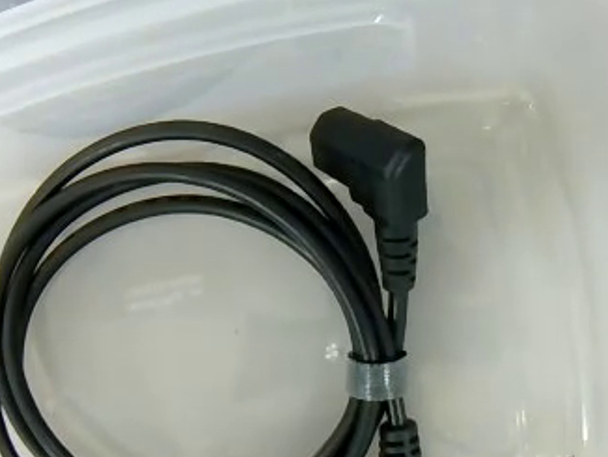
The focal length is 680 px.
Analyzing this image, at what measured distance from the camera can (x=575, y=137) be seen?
0.202m

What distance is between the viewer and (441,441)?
0.778 feet

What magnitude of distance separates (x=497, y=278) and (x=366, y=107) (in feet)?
0.248

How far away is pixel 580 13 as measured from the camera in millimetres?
153

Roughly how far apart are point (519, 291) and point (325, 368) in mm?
75

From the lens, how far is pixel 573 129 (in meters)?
0.203

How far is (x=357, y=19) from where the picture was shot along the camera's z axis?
6.43 inches

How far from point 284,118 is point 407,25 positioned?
0.065m

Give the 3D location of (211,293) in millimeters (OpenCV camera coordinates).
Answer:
(-33, 23, 241)

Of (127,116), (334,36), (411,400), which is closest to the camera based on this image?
(334,36)

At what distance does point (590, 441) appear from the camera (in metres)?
0.229

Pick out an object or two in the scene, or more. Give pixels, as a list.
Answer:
- binned cable (8, 347)

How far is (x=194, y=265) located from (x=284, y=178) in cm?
4.6

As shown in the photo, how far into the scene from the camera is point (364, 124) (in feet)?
0.664

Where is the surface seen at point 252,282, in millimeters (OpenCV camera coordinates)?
(-18, 19, 239)

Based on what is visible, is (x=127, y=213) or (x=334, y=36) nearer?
(x=334, y=36)

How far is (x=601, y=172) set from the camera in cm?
19.1

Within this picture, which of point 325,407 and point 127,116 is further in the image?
point 325,407
